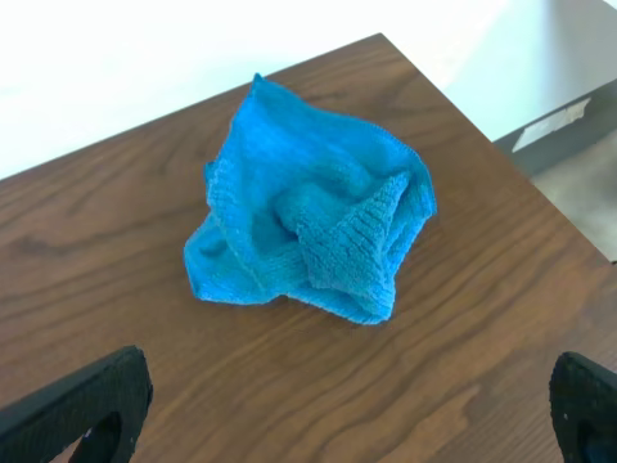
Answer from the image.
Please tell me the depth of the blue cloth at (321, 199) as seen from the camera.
about 29.0 centimetres
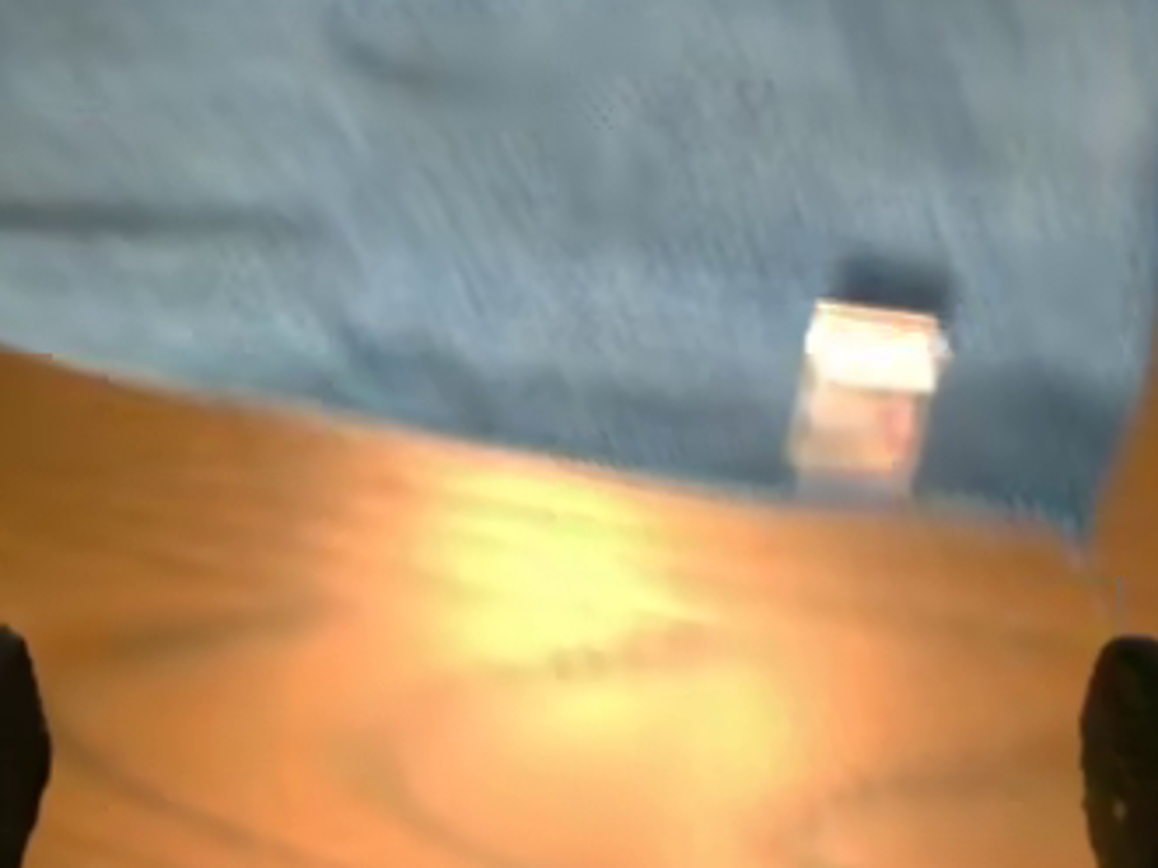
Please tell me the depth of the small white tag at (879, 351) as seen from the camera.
about 20.9 centimetres
